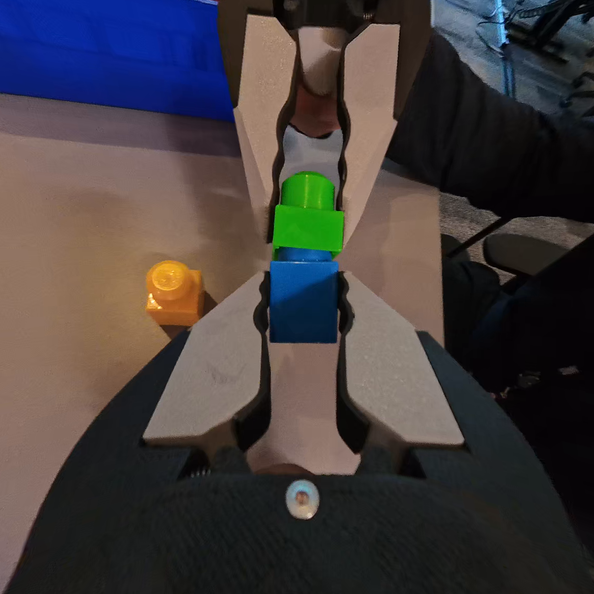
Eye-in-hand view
What's the depth of the spot at pixel (85, 198) in this frame?
24.1 centimeters

What's the depth of the spot at pixel (473, 120) in this frame?
28.5 centimeters

What's the depth of the spot at pixel (588, 218) in this frame?
34.1 centimeters

What's the depth of the spot at pixel (104, 198) in this frame?
24.5 centimeters

